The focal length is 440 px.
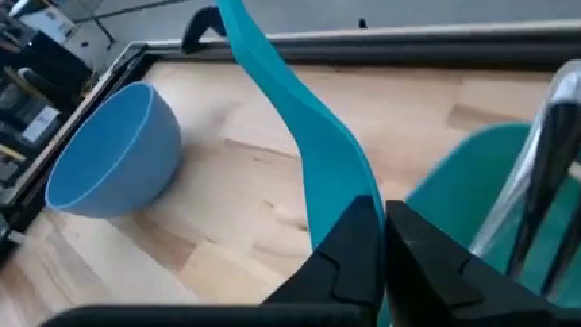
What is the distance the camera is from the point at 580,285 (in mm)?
186

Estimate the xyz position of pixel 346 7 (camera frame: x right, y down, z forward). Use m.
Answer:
(0.289, -0.801, 2.198)

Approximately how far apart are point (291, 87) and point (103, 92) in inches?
26.96

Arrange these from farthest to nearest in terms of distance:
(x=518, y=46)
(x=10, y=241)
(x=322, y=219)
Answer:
(x=10, y=241)
(x=518, y=46)
(x=322, y=219)

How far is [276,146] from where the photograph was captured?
0.392 m

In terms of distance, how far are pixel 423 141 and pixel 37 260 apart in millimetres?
500

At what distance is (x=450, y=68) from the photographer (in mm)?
309

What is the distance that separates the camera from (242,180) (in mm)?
396

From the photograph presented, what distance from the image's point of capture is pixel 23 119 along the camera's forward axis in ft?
10.817

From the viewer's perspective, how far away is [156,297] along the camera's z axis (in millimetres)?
384

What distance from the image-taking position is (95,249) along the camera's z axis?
496 mm

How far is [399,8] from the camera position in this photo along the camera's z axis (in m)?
1.911

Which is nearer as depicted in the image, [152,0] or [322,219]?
[322,219]

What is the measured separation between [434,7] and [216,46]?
1.484 metres

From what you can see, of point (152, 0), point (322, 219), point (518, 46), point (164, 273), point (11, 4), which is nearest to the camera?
point (322, 219)

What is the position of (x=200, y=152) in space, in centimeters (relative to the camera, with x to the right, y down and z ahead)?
(-9.1, -1.3, 46.8)

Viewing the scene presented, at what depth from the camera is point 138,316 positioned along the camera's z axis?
3.6 centimetres

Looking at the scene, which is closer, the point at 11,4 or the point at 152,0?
the point at 152,0

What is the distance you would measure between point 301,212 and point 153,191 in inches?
7.10

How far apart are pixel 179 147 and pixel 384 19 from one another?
1.695 metres

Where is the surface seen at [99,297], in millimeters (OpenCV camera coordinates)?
(-177, 125, 439)

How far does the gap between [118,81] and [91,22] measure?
522.2 cm
